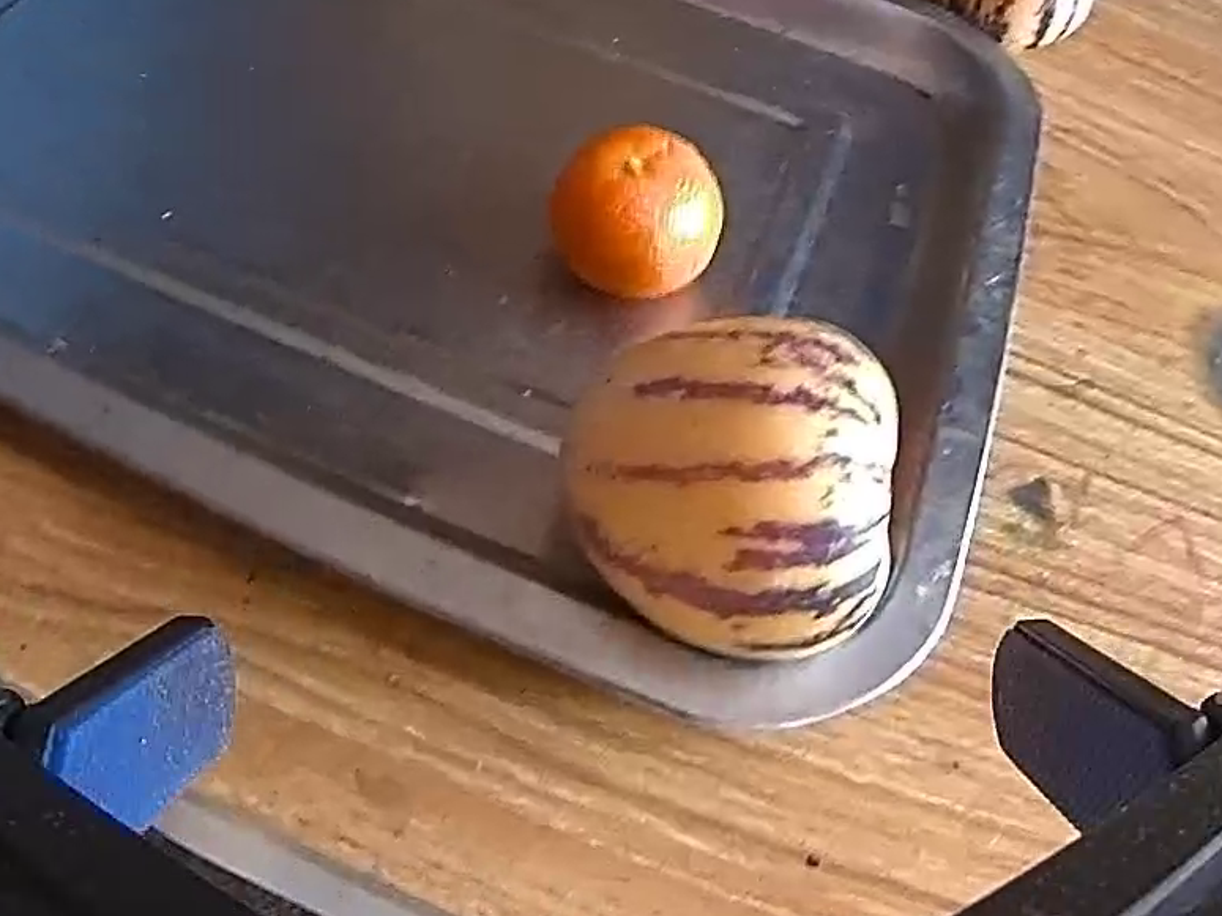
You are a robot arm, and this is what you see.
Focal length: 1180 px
Reading the picture upward from its lower edge, which comes last, the mandarin at (637,212) or the striped pepino melon?
=> The mandarin
Suppose you tipped the photo onto its side so its top edge faced right. Which of the mandarin at (637,212) or the striped pepino melon would sit nearer the left edge?
=> The striped pepino melon
